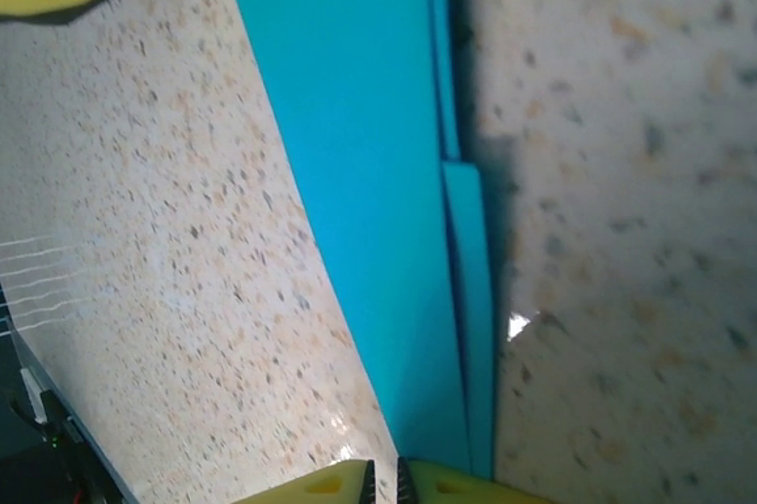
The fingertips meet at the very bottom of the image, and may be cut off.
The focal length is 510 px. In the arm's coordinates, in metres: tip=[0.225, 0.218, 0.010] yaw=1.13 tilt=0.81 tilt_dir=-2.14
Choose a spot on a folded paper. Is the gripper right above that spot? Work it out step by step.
Folded paper: at (351, 172)
Spot straight below the gripper: (407, 471)
Error right in the image ≈ -0.009 m
Error up in the image ≈ 0.055 m
Image right, in the arm's axes = (cos(yaw), sin(yaw)) = (cos(1.13), sin(1.13)) = (0.427, 0.904)
Image up, in the arm's axes = (-sin(yaw), cos(yaw)) = (-0.904, 0.427)
Move = error right × image right + error up × image up = -0.009 × (0.427, 0.904) + 0.055 × (-0.904, 0.427) = (-0.054, 0.015) m
Target = tip + move = (0.225, 0.218) + (-0.054, 0.015) = (0.171, 0.233) m
Distance to move = √((-0.054)² + 0.015²) = 0.056 m
Lined up (within 0.02 m)? 0.056 ≥ 0.02, so no
